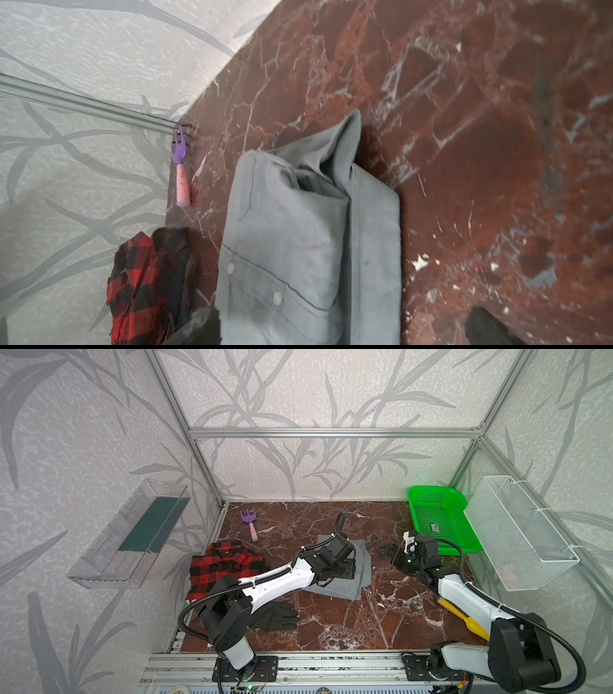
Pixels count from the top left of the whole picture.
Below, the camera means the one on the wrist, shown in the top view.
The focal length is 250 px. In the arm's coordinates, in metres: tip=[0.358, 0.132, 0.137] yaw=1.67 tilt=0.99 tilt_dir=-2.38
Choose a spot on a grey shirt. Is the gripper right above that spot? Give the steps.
Grey shirt: pixel (302, 252)
Where the gripper would land: (450, 282)
Gap right in the picture ~ -0.103 m
Gap up in the picture ~ 0.019 m
Picture right, in the arm's axes = (cos(yaw), sin(yaw)) = (cos(1.67), sin(1.67)) = (-0.099, 0.995)
Picture up, in the arm's axes = (-sin(yaw), cos(yaw)) = (-0.995, -0.099)
Move = gap right * picture right + gap up * picture up = -0.103 * (-0.099, 0.995) + 0.019 * (-0.995, -0.099) = (-0.009, -0.104) m
Goal = tip + move = (0.358, 0.132) + (-0.009, -0.104) = (0.349, 0.028) m
Length of the move = sqrt((-0.009)**2 + (-0.104)**2) = 0.104 m
Lined up (within 0.02 m)? 0.104 >= 0.02, so no
